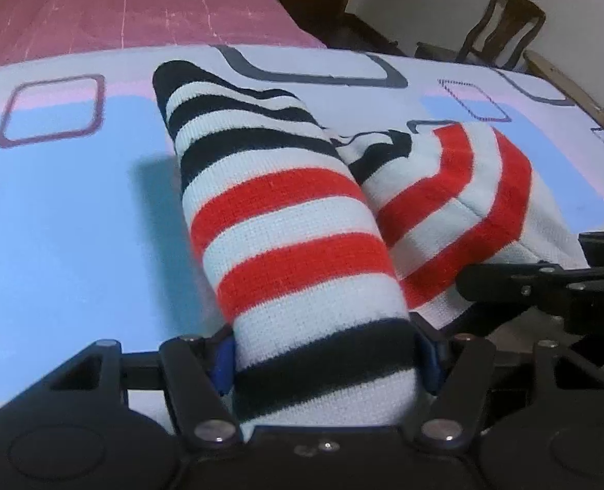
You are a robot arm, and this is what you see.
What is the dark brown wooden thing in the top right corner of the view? It looks like a wooden chair.
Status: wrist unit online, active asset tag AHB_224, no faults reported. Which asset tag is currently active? AHB_224
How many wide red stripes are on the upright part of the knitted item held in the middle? There are two red stripes on it.
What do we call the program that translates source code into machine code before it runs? A compiler
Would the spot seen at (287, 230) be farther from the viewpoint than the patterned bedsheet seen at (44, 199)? No.
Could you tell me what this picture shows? A black gripper is holding a striped knitted item in red, white and black over a blue and grey patterned sheet, with part of a wooden chair in the background.
